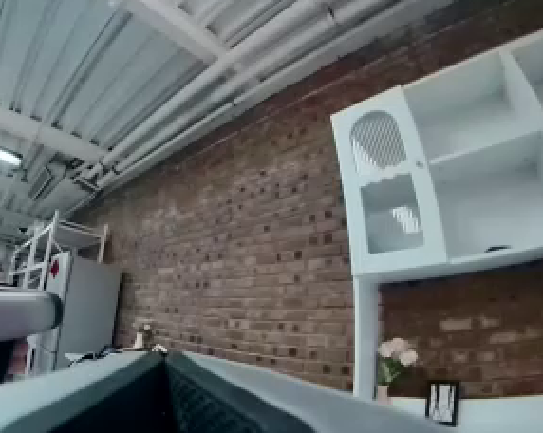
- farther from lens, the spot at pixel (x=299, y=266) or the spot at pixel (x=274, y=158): The spot at pixel (x=274, y=158).
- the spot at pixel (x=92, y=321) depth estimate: 2.05 m.
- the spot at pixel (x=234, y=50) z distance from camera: 1.62 m.
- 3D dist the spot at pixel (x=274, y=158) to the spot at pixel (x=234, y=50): 0.72 m.
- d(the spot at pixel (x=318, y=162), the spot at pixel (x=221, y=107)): 0.89 m.
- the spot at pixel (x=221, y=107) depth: 2.06 m.
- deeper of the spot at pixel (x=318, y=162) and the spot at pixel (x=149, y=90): The spot at pixel (x=149, y=90).
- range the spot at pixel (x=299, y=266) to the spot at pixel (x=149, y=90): 1.99 m.
